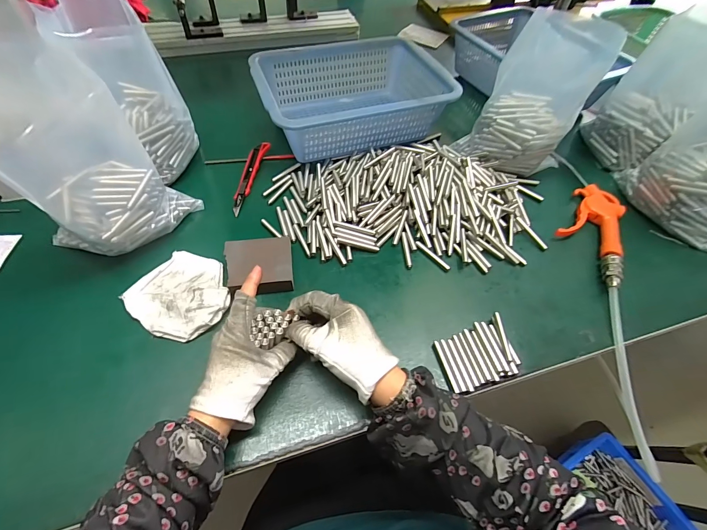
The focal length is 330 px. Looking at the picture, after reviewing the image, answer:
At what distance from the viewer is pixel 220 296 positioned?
38.6cm

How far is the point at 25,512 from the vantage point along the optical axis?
0.970ft

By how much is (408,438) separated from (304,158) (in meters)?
0.429

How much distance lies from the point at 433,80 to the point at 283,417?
0.572m

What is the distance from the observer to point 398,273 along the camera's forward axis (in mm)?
439

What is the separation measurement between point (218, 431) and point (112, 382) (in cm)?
17.0

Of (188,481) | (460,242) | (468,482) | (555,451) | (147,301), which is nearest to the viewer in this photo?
(188,481)

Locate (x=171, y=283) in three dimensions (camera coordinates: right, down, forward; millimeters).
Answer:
(-224, 23, 405)

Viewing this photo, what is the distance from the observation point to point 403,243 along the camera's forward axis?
46.1cm

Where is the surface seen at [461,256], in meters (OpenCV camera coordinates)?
(0.145, -0.011, 0.451)

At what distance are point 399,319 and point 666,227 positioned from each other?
0.447 metres

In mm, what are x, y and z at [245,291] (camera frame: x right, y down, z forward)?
(-106, 26, 326)

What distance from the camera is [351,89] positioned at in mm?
671

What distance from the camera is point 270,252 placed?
41.5cm

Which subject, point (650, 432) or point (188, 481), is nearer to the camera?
point (188, 481)

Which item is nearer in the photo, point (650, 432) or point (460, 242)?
point (460, 242)

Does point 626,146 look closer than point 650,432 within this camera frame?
Yes

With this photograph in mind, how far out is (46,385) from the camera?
346 millimetres

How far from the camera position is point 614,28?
44.0 centimetres

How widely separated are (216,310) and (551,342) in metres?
0.390

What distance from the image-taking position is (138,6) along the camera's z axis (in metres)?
0.839

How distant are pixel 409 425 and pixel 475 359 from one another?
0.128 m

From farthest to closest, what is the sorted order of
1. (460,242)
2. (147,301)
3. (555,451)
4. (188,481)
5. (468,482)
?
1. (555,451)
2. (460,242)
3. (147,301)
4. (468,482)
5. (188,481)
